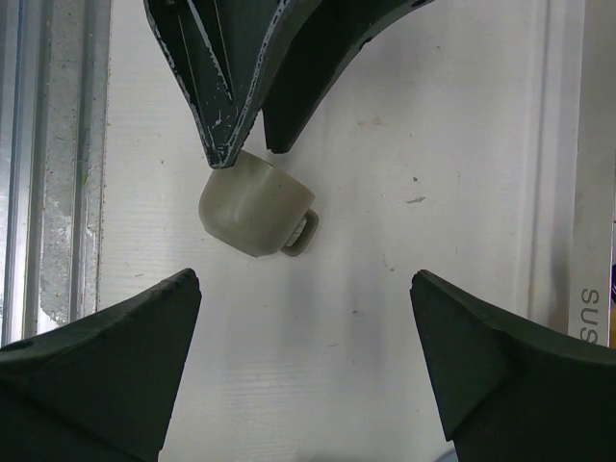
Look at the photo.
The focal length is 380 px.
> Which object, the surface at (450, 267) or the surface at (597, 228), has more distance to the camera?
(A) the surface at (450, 267)
(B) the surface at (597, 228)
(A)
> Say the depth of the surface at (217, 426).
(A) 26.5 cm
(B) 16.7 cm
(C) 6.6 cm
(D) 10.5 cm
(A)
> Any idea how far the surface at (597, 228) is from the surface at (474, 189)?
(A) 8.6 cm
(B) 65.8 cm
(C) 16.9 cm
(D) 33.3 cm
(A)
